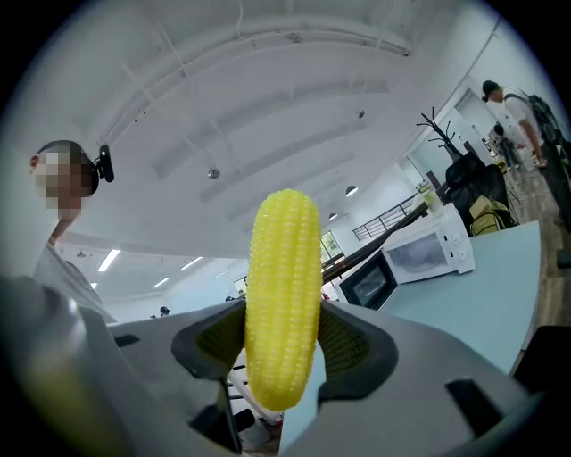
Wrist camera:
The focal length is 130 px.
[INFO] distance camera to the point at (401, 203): 388.6 centimeters
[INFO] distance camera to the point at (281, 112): 206.1 centimeters
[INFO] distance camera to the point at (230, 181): 303.9 centimeters
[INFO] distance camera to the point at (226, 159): 240.2 centimeters
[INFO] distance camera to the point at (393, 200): 426.2 centimeters
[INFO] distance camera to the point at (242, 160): 270.9 centimeters
